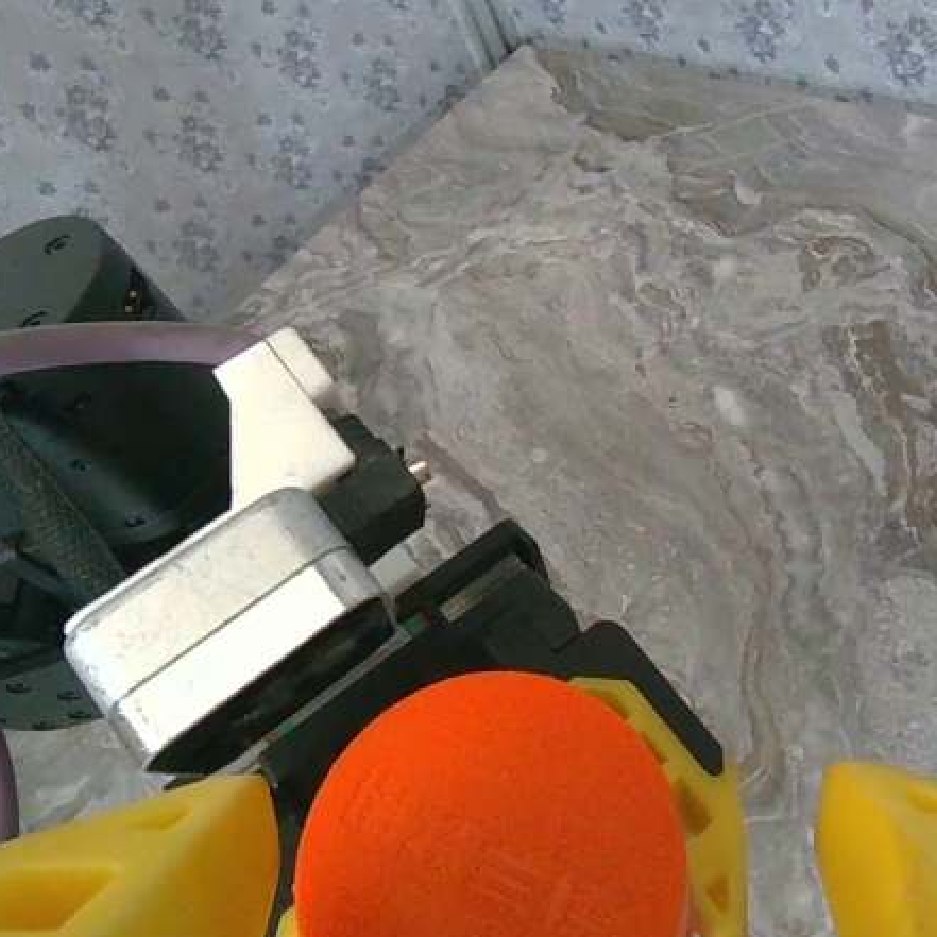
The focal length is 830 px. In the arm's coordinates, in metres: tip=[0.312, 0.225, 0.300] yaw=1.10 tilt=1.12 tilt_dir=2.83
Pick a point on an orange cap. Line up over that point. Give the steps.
Orange cap: at (493, 848)
Spot straight below the gripper: (569, 828)
Offset right in the image ≈ -0.008 m
Offset up in the image ≈ -0.002 m
Image right, in the arm's axes = (cos(yaw), sin(yaw)) = (cos(1.10), sin(1.10)) = (0.454, 0.891)
Image up, in the arm's axes = (-sin(yaw), cos(yaw)) = (-0.891, 0.454)
Move = offset right × image right + offset up × image up = -0.008 × (0.454, 0.891) + (-0.002) × (-0.891, 0.454) = (-0.002, -0.008) m
New position = tip + move = (0.312, 0.225) + (-0.002, -0.008) = (0.310, 0.217) m
Length of the move = √((-0.002)² + (-0.008)²) = 0.008 m
Lined up before moving (within 0.02 m)? 0.008 < 0.02, so yes
